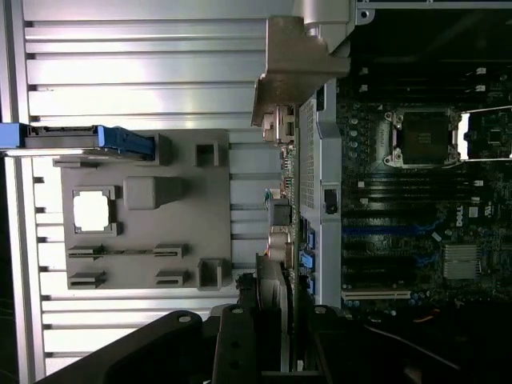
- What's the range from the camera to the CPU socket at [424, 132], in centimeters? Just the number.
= 39.3
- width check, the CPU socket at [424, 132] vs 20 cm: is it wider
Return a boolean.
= False
